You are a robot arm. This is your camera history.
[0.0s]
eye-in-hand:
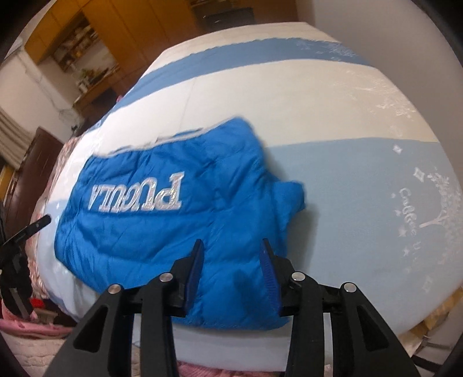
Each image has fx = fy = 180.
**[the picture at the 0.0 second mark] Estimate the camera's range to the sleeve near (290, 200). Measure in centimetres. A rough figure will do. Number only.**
18

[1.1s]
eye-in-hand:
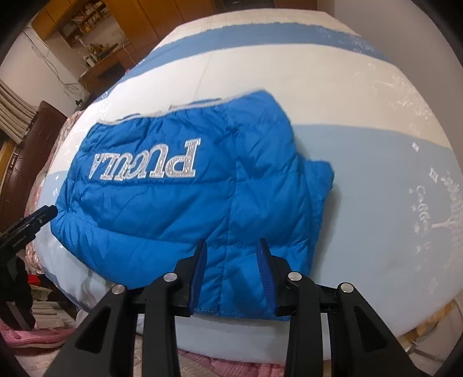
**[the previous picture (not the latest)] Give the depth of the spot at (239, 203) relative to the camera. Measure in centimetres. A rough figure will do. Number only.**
19

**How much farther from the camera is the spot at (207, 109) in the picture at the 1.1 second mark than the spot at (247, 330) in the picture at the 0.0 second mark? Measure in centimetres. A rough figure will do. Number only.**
5

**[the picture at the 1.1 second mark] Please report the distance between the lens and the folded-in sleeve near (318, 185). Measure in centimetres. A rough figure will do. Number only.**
16

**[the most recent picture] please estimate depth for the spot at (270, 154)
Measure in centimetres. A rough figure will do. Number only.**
17

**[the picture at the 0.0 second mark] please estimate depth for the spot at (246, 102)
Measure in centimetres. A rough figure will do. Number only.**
33

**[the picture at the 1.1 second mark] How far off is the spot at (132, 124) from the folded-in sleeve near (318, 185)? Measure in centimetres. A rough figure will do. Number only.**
27

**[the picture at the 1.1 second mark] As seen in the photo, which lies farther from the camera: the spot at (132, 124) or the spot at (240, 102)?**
spot at (132, 124)

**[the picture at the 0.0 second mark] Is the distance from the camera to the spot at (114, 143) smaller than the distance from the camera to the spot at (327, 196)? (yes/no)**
No

